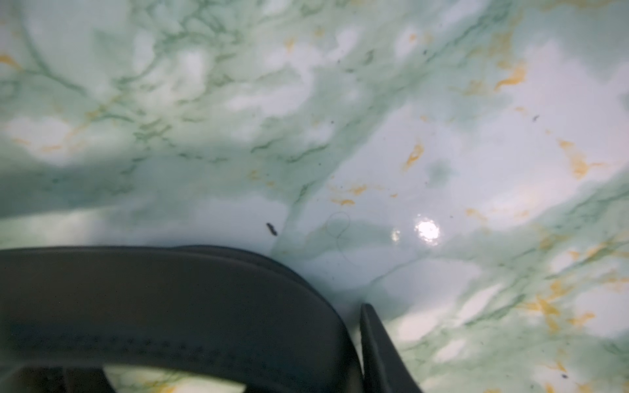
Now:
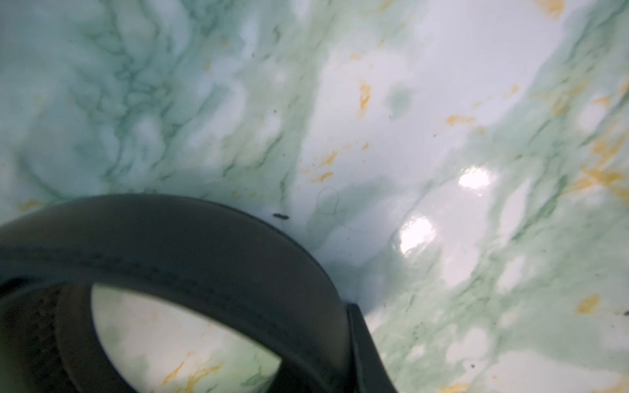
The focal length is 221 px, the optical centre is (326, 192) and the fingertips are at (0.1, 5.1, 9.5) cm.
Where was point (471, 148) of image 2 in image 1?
[472, 241]
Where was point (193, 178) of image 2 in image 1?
[219, 136]
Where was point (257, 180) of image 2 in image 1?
[282, 173]
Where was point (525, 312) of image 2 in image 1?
[445, 383]
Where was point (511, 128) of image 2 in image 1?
[507, 241]
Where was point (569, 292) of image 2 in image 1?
[482, 380]
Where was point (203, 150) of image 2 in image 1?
[243, 117]
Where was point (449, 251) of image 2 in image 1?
[414, 311]
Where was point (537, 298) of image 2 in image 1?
[458, 375]
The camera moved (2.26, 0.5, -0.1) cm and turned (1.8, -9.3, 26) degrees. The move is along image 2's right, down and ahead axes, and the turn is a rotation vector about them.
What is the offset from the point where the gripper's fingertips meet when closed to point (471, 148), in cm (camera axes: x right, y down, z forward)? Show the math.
Match in image 1: (472, 241)
Lens distortion: small
Without the rotation = (472, 241) rotated by (-1.8, 9.3, -26) degrees = (540, 168)
Shift in x = 540 − 471 = 69 px
Pixels from centre = 540 − 326 = 214 px
Depth = (focal length × move right − pixels from centre × move ahead) / shift = (221 × 2.26 − 214 × (-0.1)) / 69 = (499.46 − (-21.4)) / 69 = 520.86 / 69 = 7.5 cm
Right of the camera = (x − centre x) × depth / focal length = (471 − 326) × 7.5 / 221 = 4.9 cm
Down from the camera = (y − centre y) × depth / focal length = (148 − 192) × 7.5 / 221 = -1.5 cm
From the fingertips = (right, down, depth) − fingertips = (4.9, -1.5, 7.5) − (0.1, 5.1, 9.5) = (4.8, -6.6, -2.0) cm
Between the fingers? no
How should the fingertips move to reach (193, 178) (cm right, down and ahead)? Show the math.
Match in image 1: (219, 136)
Lens distortion: small
Without the rotation = (219, 136) rotated by (-1.8, 9.3, -26) degrees = (249, 188)
Shift in x = 249 − 193 = 56 px
Pixels from centre = 249 − 326 = -77 px
Depth = (focal length × move right − pixels from centre × move ahead) / shift = (221 × 2.26 − (-77) × (-0.1)) / 56 = (499.46 − 7.7) / 56 = 491.76 / 56 = 8.8 cm
Right of the camera = (x − centre x) × depth / focal length = (193 − 326) × 8.8 / 221 = -5.3 cm
Down from the camera = (y − centre y) × depth / focal length = (178 − 192) × 8.8 / 221 = -0.6 cm
From the fingertips = (right, down, depth) − fingertips = (-5.3, -0.6, 8.8) − (0.1, 5.1, 9.5) = (-5.4, -5.7, -0.7) cm
Between the fingers? no
